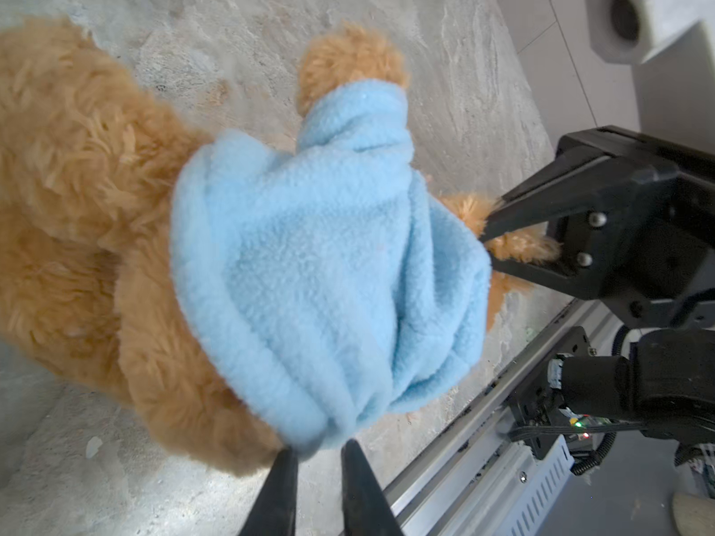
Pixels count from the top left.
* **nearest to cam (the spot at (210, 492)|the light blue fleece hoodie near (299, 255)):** The light blue fleece hoodie near (299, 255)
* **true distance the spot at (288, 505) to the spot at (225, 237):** 5.9 centimeters
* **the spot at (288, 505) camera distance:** 6.3 centimeters
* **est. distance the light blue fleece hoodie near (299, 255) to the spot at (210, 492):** 17.4 centimeters
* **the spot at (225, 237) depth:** 6.9 centimeters
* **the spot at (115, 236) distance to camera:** 8.5 centimeters
